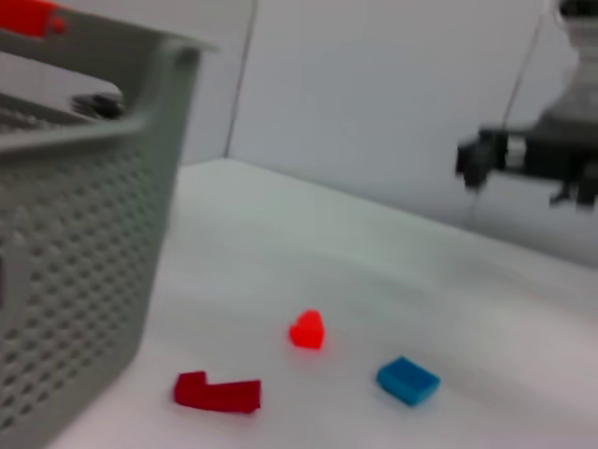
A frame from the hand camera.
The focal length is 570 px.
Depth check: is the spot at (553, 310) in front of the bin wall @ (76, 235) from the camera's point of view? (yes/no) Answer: no
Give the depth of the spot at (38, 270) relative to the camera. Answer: 0.220 metres
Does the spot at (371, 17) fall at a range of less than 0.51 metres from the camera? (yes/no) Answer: no
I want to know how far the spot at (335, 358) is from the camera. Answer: 0.405 metres
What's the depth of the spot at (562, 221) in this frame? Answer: 0.799 metres
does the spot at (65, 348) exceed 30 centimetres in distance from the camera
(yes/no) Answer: no
